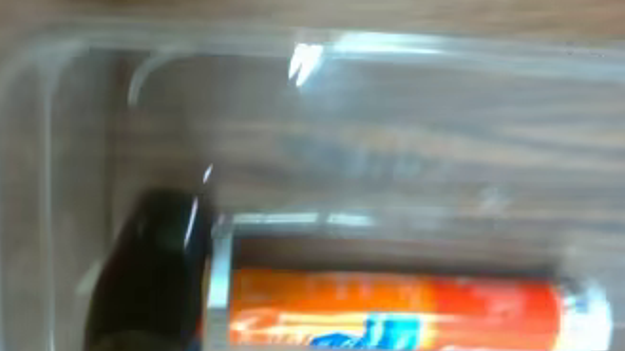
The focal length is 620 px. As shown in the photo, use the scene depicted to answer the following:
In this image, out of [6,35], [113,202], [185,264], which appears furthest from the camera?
[113,202]

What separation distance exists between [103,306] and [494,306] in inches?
5.68

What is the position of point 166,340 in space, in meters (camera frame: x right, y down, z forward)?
(-0.038, 0.042, 0.158)

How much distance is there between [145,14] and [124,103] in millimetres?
33

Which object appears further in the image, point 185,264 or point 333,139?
point 333,139

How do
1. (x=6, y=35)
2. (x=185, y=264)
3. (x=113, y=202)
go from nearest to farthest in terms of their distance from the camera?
(x=185, y=264)
(x=6, y=35)
(x=113, y=202)

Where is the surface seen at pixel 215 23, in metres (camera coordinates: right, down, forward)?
(-0.035, -0.054, 0.216)

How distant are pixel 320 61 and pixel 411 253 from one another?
0.086 metres

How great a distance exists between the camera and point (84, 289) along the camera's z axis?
243mm

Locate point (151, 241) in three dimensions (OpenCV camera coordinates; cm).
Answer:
(-5.1, 2.1, 19.2)

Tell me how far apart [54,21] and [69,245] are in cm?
8.6

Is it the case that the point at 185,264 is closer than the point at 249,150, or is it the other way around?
the point at 185,264

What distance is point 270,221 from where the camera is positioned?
24.2 cm

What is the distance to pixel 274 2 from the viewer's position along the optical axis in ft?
0.709

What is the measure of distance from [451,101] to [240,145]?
0.081 m

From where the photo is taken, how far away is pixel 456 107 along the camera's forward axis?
0.771 ft

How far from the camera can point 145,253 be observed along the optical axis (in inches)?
7.30

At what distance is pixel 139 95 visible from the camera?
0.221 m

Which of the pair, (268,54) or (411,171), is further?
(411,171)

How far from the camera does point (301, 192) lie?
23.9 cm

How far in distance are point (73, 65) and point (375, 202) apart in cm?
12.4

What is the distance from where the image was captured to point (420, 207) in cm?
24.7

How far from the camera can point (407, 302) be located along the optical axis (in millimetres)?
234
